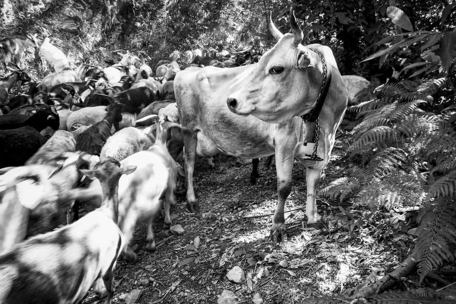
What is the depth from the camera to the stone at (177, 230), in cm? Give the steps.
Edge pixels: (169, 229), (184, 229)
Actual size parallel to the image plane ≈ 23.3 cm
Apparent size = 184 - 169 = 15 px
Focal length ≈ 320 px
Distance = focal length · actual size / apparent size = 320 · 23.3 / 15 = 497.1 cm
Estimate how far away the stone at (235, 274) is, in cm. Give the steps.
Edge pixels: (225, 274), (244, 275)
Actual size parallel to the image plane ≈ 20.9 cm
Apparent size = √((244 - 225)² + (275 - 274)²) = 19 px
Distance = focal length · actual size / apparent size = 320 · 20.9 / 19 = 352.0 cm
